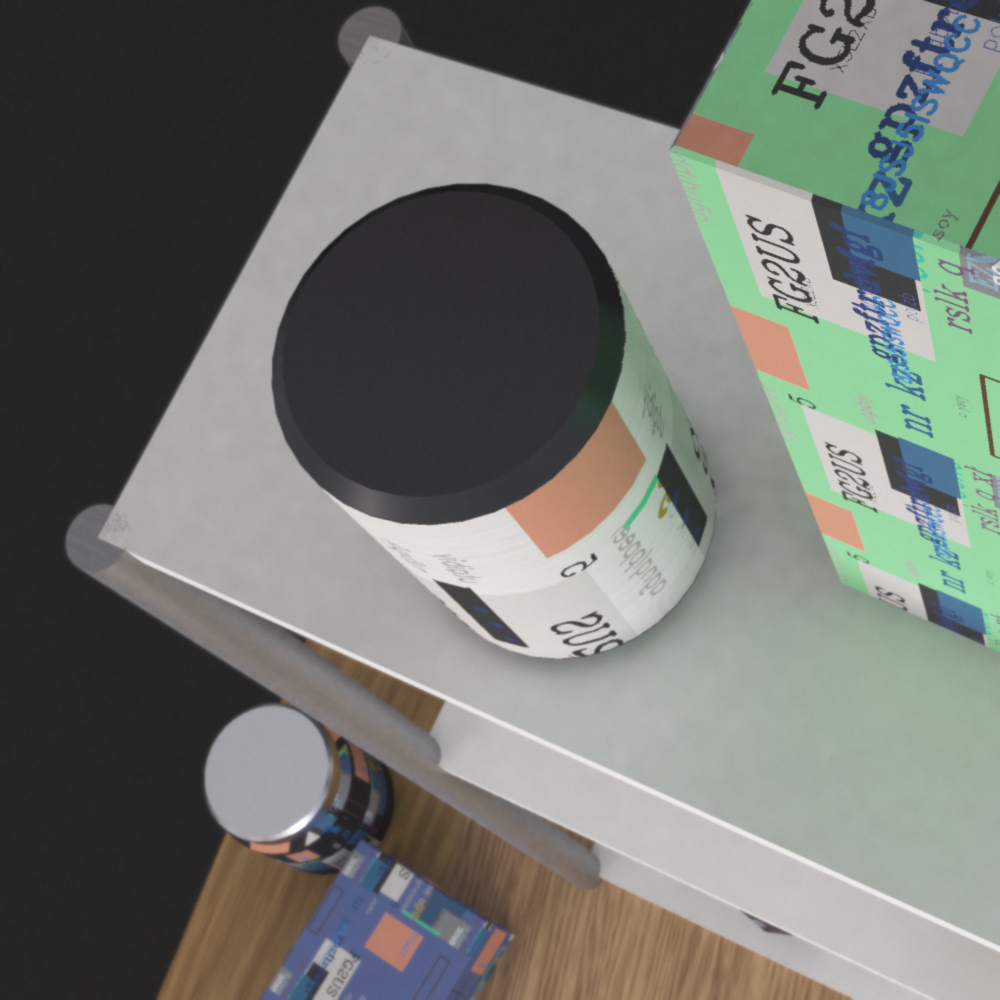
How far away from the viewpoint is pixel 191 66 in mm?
2120

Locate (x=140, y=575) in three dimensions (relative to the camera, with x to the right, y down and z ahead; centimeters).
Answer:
(-9.8, 2.1, 53.1)

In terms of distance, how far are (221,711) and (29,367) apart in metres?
0.453

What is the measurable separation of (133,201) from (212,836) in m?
0.697

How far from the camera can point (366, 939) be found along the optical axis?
1.001m

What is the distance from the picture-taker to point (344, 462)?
0.383 meters

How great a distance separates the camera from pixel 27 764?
1.890 m

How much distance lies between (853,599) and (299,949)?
617 mm

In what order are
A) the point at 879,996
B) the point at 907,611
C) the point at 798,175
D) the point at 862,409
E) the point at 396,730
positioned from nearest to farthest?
the point at 798,175 < the point at 862,409 < the point at 907,611 < the point at 396,730 < the point at 879,996

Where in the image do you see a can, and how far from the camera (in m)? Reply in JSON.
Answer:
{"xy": [497, 418], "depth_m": 0.377}

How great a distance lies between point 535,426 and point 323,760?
0.637m

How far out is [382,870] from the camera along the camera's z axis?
3.317 feet

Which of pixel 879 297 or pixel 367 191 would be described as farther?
pixel 367 191

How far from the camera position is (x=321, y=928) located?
1.010m

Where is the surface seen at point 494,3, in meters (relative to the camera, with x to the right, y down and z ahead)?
(-0.006, -0.518, 2.037)

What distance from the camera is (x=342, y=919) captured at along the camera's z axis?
1.008 metres

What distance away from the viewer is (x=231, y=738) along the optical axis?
100.6 cm

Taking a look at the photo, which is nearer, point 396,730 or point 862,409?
point 862,409
